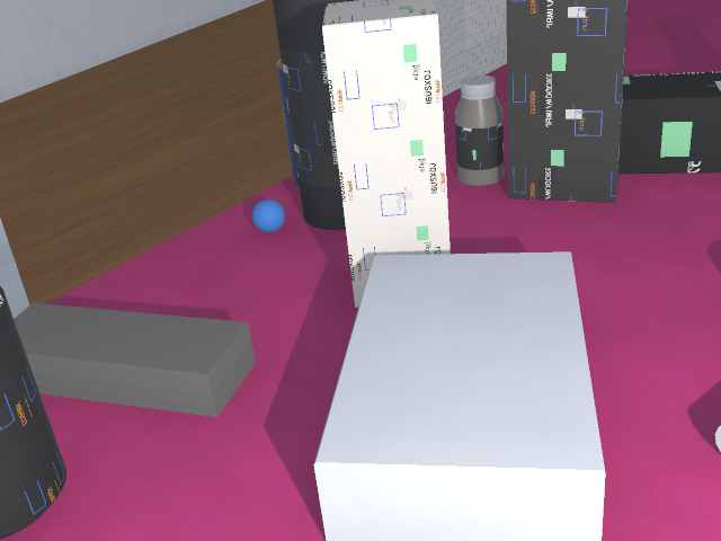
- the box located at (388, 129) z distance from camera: 0.518 m
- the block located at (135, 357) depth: 0.495 m
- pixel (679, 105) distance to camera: 0.701 m
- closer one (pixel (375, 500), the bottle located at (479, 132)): Pixel (375, 500)
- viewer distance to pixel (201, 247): 0.692 m
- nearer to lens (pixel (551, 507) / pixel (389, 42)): Pixel (551, 507)
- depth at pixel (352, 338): 0.454 m
